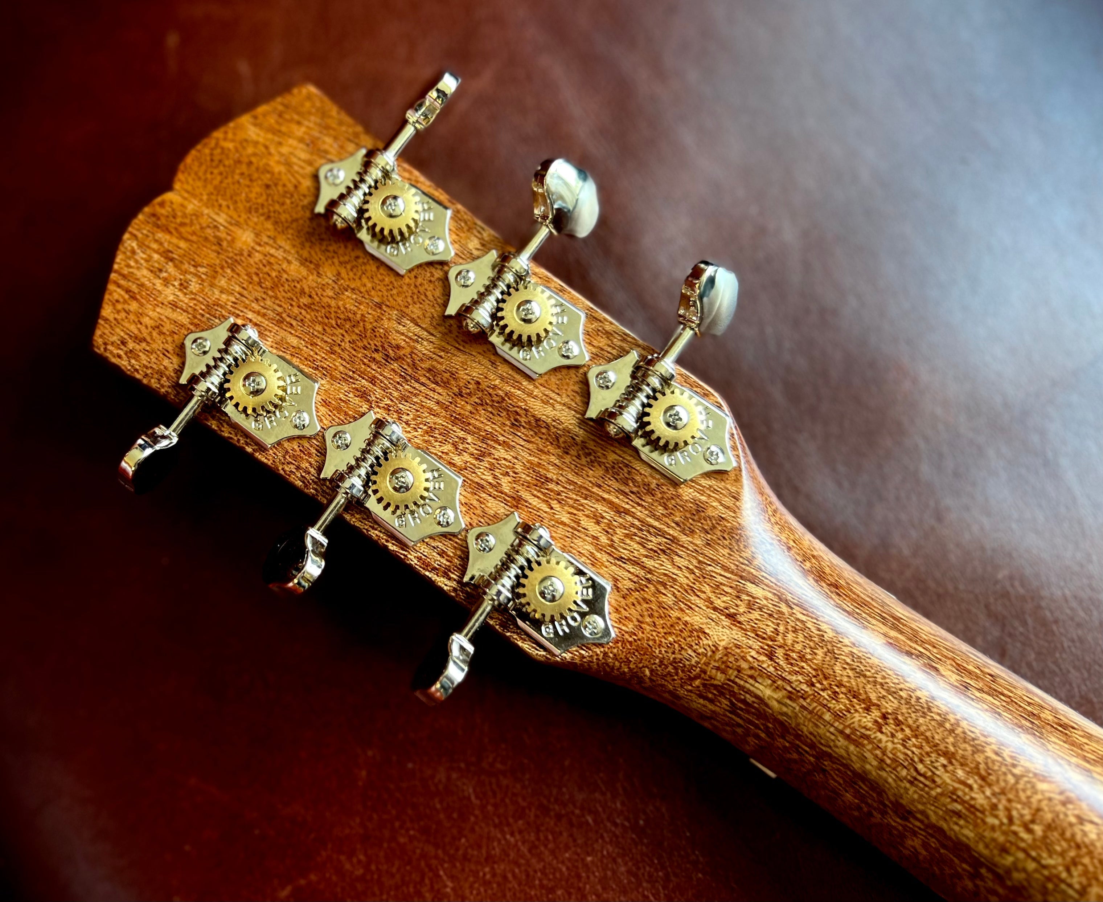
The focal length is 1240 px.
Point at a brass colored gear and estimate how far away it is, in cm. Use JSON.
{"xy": [549, 588], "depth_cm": 26.8}
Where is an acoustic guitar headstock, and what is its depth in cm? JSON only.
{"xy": [426, 375], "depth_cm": 28.3}
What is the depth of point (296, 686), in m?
0.313
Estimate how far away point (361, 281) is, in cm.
28.6
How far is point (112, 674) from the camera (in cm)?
31.4
